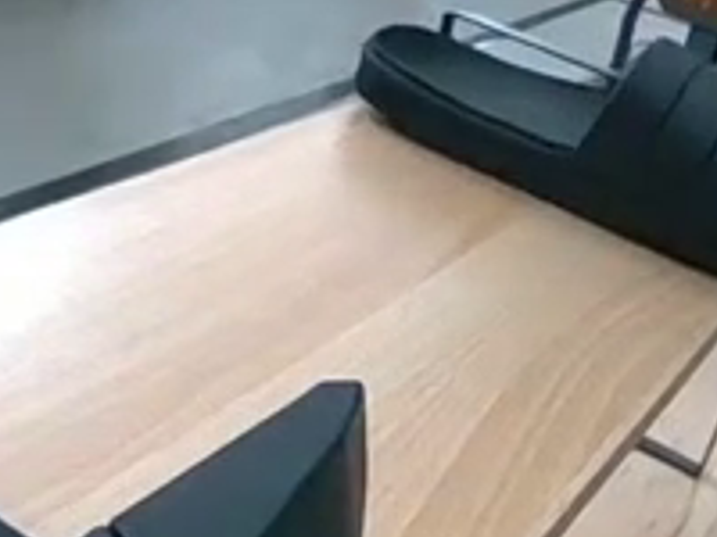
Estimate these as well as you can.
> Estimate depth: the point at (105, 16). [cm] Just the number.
360.8
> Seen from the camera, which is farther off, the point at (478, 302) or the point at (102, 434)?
point at (478, 302)
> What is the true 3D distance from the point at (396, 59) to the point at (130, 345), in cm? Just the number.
22.2
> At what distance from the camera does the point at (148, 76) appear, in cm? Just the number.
324.1
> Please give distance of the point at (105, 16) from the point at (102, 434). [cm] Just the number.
346.3
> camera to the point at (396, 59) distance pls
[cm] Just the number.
51.5
